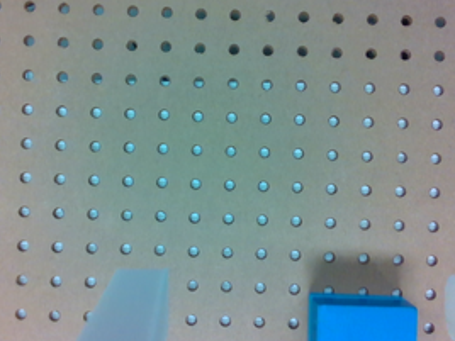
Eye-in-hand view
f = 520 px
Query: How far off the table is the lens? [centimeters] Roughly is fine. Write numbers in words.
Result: Thirty-nine centimetres.
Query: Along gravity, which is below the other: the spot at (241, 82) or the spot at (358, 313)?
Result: The spot at (241, 82).
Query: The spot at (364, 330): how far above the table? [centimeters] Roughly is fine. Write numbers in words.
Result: Three centimetres.
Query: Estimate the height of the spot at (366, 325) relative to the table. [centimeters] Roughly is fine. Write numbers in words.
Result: Three centimetres.
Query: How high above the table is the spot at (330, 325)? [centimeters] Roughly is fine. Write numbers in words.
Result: Three centimetres.
